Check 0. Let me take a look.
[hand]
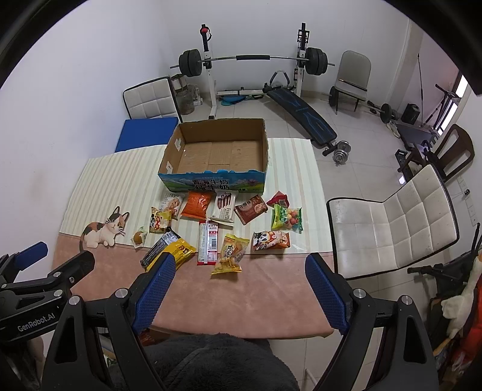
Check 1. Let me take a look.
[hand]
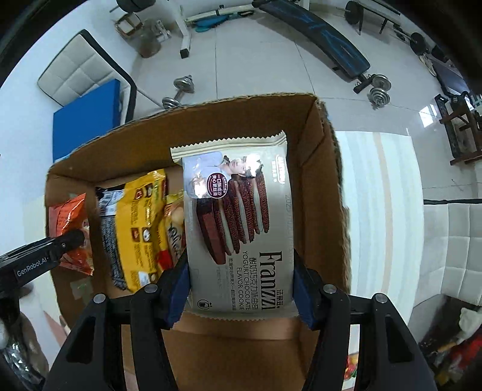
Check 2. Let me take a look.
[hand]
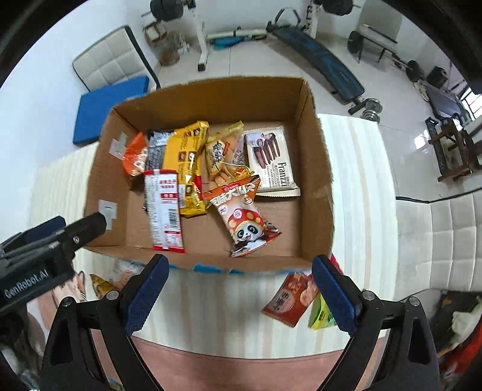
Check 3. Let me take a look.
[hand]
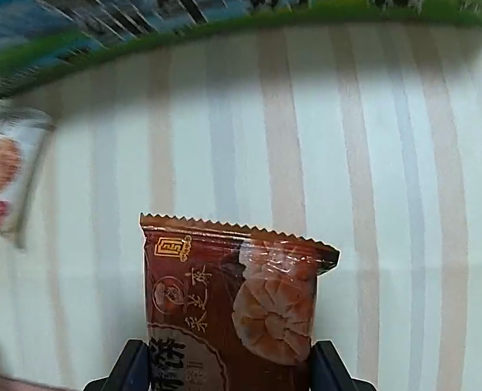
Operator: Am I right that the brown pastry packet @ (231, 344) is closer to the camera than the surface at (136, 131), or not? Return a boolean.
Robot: True
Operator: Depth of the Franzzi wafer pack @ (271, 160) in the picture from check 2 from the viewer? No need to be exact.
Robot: 26 cm
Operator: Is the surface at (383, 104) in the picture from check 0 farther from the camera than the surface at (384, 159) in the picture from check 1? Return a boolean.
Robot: True
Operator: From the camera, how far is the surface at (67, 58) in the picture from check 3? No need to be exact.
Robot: 18 cm
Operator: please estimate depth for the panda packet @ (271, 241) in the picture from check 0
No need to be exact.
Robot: 47 cm
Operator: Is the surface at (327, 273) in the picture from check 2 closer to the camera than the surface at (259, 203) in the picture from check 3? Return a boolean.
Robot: True
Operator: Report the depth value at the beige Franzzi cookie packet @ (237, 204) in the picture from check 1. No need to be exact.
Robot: 9 cm
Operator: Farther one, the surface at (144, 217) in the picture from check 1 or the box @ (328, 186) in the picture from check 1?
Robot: The surface at (144, 217) in the picture from check 1
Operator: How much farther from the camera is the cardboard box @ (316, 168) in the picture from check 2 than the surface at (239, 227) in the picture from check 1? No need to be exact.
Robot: 12 cm
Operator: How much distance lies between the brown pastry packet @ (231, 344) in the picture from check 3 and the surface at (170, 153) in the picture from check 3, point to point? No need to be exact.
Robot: 11 cm
